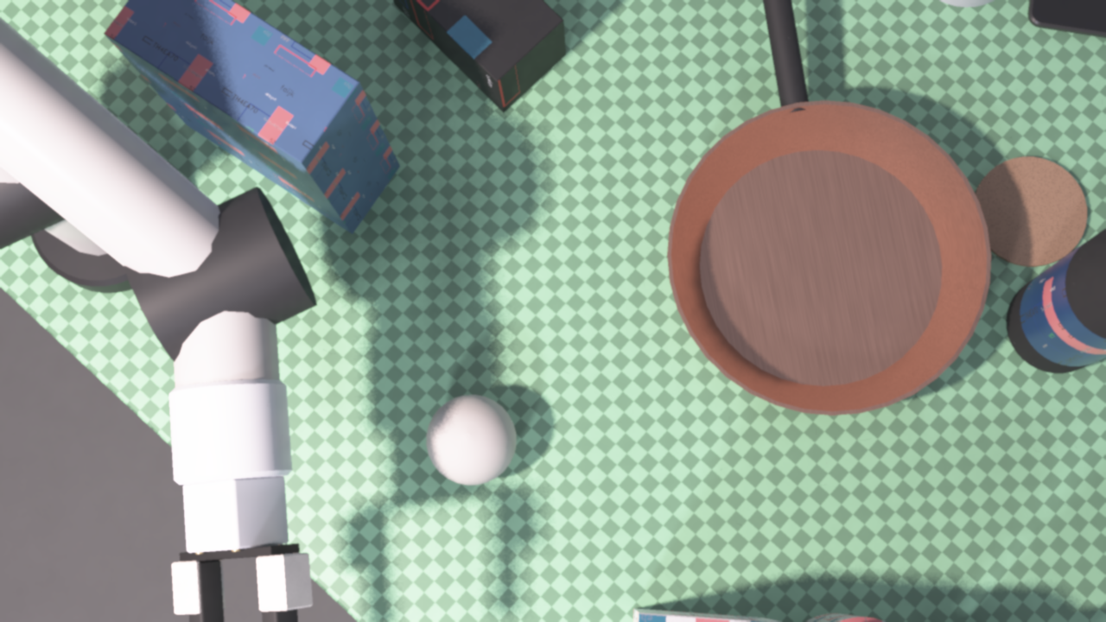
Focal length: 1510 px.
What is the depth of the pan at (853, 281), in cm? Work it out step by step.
Physical size ~ 24.0 cm
Endpoints: (714, 145), (944, 371)
Size in pixels = sqrt((944 - 714)**2 + (371 - 145)**2) = 322 px
Depth = focal length * physical size / size in pixels = 1510 * 24.0 / 322 = 112.5 cm
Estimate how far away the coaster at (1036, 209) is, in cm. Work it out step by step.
Physical size ~ 7.9 cm
Endpoints: (986, 223), (1084, 196)
Size in pixels = sqrt((1084 - 986)**2 + (223 - 196)**2) = 102 px
Depth = focal length * physical size / size in pixels = 1510 * 7.9 / 102 = 117.0 cm
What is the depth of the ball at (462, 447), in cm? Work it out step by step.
Physical size ~ 6.5 cm
Endpoints: (439, 471), (503, 408)
Size in pixels = sqrt((503 - 439)**2 + (471 - 408)**2) = 90 px
Depth = focal length * physical size / size in pixels = 1510 * 6.5 / 90 = 109.1 cm
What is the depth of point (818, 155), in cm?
117.8
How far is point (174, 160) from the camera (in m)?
1.20
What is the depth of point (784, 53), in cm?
114.5
